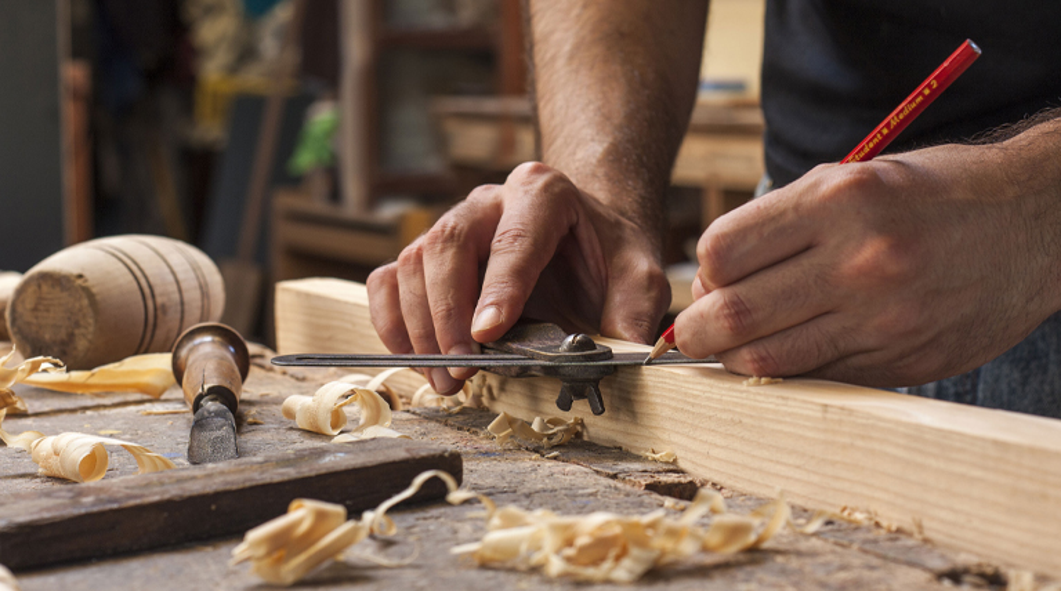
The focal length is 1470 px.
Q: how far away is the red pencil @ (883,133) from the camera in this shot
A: Roughly 23.2 inches from the viewpoint.
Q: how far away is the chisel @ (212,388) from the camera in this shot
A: Roughly 25.2 inches from the viewpoint.
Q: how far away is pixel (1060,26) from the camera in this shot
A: Roughly 27.5 inches from the viewpoint.
